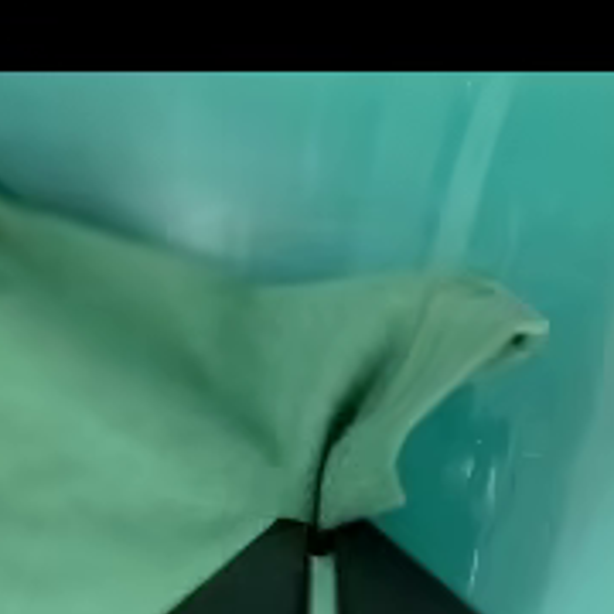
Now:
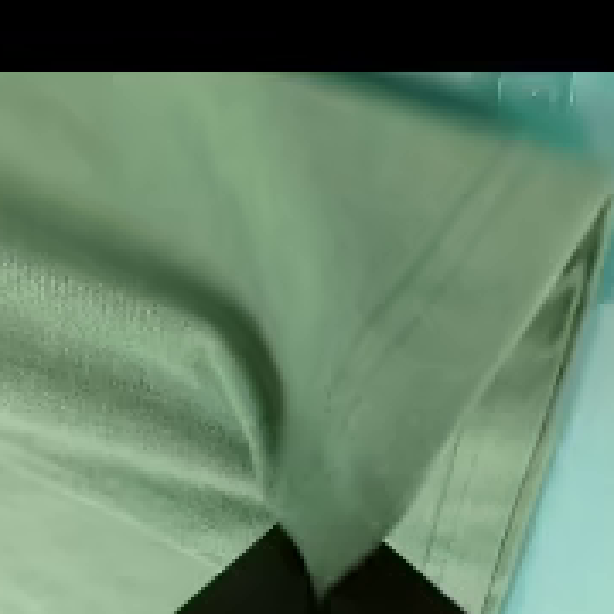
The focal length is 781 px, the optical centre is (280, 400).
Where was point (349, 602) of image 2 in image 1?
on the gripper
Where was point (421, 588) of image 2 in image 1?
on the gripper
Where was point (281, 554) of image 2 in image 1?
on the gripper
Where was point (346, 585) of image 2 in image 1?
on the gripper
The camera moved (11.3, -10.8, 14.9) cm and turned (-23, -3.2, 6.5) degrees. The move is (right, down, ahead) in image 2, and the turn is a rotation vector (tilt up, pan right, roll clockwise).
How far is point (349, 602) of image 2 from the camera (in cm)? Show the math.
Same point in image 1: it moves with the camera, so can't triangulate
Estimated depth ≈ 12.1 cm
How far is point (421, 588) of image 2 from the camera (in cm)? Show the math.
Same point in image 1: it moves with the camera, so can't triangulate
Estimated depth ≈ 12.2 cm
